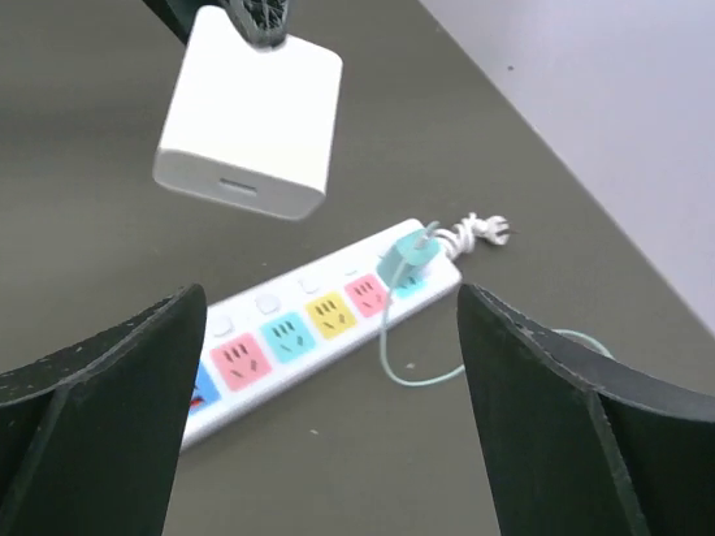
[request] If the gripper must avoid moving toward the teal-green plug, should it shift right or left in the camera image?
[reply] left
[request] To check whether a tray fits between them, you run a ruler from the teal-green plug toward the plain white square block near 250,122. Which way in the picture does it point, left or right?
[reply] left
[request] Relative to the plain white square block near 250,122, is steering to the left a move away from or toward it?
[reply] toward
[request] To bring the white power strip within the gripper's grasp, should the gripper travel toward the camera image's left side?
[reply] yes
